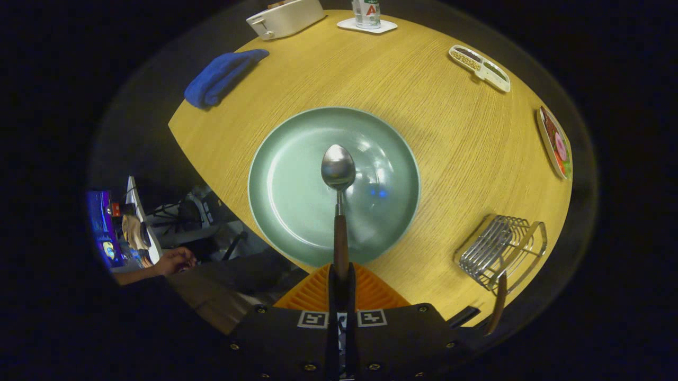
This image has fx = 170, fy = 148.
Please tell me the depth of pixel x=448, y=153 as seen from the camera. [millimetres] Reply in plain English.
Pixel x=448, y=153 appears at a camera distance of 197 millimetres.
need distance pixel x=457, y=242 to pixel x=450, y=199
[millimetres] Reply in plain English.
A straight line from pixel x=457, y=242 to pixel x=450, y=199 would be 71 millimetres long.
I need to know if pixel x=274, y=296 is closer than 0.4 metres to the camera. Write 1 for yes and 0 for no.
1
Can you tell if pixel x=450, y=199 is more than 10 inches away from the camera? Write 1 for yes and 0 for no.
0
